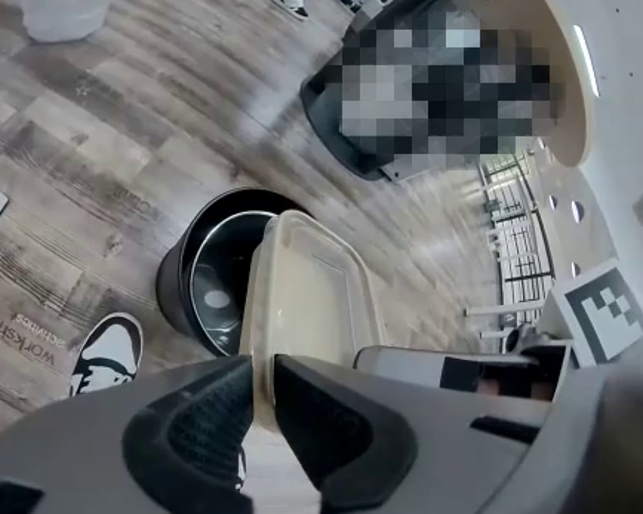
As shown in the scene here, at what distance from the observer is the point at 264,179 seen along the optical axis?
2.015ft

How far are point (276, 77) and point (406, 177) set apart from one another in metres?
0.77

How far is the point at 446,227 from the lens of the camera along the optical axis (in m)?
1.81

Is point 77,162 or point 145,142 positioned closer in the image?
point 77,162

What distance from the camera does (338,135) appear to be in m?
0.92

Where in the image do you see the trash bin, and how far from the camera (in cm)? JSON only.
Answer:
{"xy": [217, 276], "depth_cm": 44.4}

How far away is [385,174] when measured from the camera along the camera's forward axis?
3.723 ft

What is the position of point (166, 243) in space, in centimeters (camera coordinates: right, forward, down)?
(-32.3, 40.4, -2.7)

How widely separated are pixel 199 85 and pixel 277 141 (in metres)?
0.31

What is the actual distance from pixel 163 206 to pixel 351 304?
1.463ft

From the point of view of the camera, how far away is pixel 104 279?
306mm

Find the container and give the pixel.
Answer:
[301, 291]

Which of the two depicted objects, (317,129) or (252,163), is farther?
(317,129)

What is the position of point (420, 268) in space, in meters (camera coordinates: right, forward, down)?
(0.538, 1.246, 0.066)

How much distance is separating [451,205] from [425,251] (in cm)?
105.5

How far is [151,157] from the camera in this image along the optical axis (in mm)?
398

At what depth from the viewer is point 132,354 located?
11.42 inches

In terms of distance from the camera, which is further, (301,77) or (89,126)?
(301,77)

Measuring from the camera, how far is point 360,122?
33.69 inches
